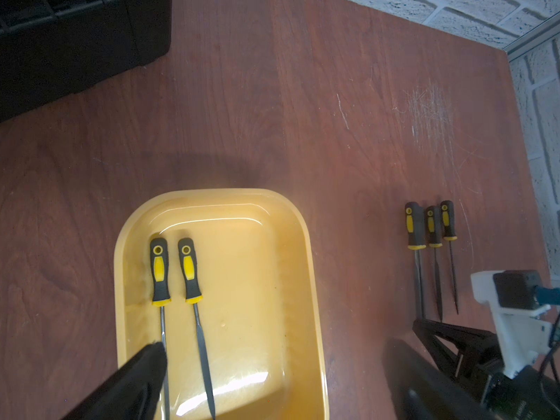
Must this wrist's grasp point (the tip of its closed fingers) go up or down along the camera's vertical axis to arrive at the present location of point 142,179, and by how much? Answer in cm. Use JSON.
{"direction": "up", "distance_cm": 8.4}

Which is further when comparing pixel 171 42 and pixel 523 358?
pixel 171 42

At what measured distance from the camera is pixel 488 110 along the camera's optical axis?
52.0cm

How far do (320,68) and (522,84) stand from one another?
58.1cm

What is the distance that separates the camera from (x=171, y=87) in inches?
10.82

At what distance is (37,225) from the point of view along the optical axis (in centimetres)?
21.2

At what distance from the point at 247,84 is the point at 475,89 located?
50.5cm

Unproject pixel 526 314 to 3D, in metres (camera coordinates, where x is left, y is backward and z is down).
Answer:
(-0.220, -0.210, 0.087)

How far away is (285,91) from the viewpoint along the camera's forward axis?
332mm

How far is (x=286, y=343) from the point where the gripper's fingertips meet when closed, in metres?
0.20

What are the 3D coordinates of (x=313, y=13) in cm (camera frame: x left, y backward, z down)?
(-5.2, -37.4, -28.6)

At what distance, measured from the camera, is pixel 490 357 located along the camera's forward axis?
23.7 cm

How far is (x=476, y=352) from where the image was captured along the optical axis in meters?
0.24

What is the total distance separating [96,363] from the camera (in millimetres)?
211

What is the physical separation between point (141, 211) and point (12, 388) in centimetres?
18.1

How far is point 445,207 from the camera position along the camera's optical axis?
1.315 ft

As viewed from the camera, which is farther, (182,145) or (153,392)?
(182,145)

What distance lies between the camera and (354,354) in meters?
0.31

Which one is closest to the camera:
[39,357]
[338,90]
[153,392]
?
[153,392]

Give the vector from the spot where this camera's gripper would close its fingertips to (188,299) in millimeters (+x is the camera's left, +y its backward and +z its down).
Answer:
(91, -140, 31)

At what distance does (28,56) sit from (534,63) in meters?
0.90

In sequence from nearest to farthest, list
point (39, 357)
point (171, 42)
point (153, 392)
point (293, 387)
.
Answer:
1. point (153, 392)
2. point (39, 357)
3. point (293, 387)
4. point (171, 42)

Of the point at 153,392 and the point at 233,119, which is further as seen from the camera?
the point at 233,119

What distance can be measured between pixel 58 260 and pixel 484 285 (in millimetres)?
414

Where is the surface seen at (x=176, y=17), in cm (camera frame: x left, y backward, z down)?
(12.6, -29.0, -21.9)

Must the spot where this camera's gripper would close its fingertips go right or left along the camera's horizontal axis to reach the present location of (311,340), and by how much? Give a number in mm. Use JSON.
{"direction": "right", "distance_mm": 32}

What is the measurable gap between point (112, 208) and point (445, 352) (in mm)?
396
